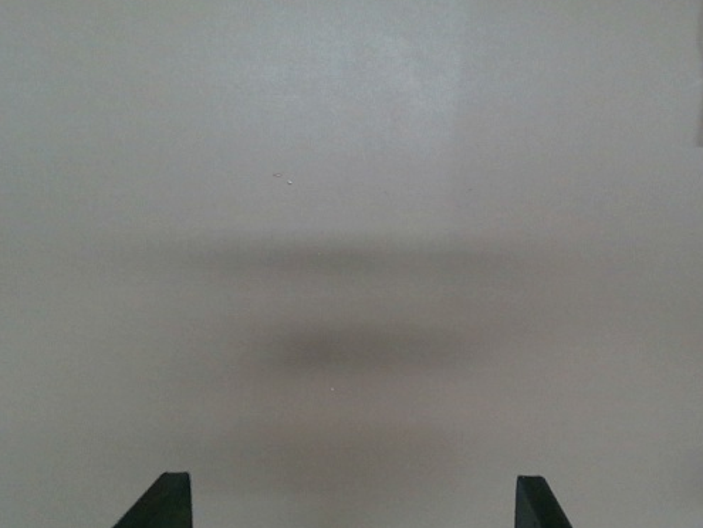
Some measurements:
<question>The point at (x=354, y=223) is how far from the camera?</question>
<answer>53.6 cm.</answer>
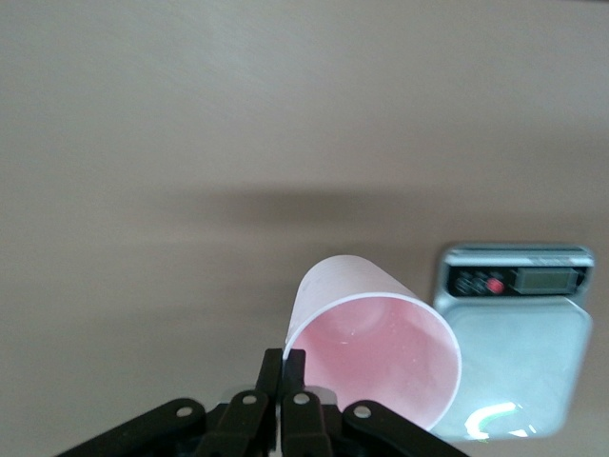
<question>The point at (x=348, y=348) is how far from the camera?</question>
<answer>23.9 cm.</answer>
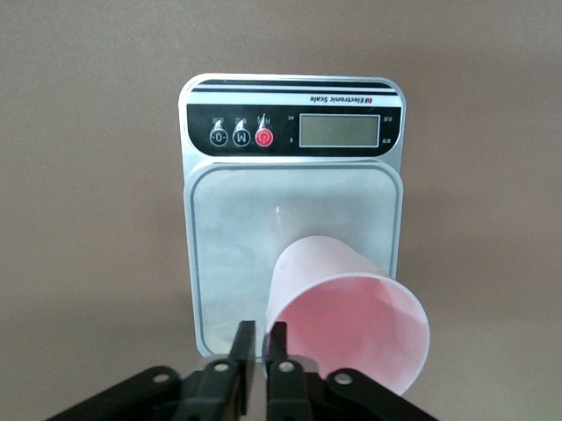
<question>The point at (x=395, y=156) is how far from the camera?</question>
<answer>24.0 cm.</answer>
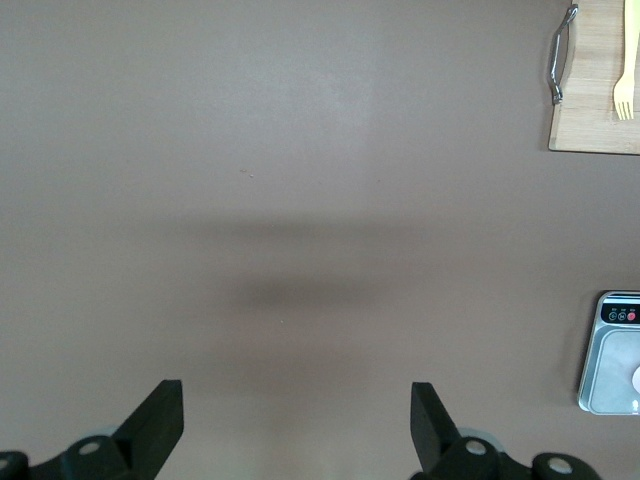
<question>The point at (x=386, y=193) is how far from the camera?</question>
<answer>53.6 cm.</answer>
